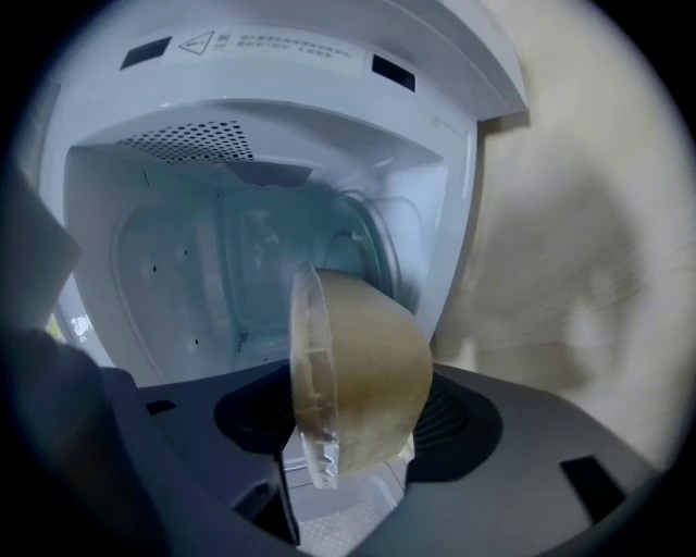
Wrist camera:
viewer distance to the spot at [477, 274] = 105 millimetres
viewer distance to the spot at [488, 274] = 97 millimetres
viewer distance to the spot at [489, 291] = 98 millimetres
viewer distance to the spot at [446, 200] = 81 millimetres
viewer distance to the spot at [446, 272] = 103 millimetres
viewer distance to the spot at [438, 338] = 141 millimetres
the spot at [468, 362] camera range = 118 millimetres
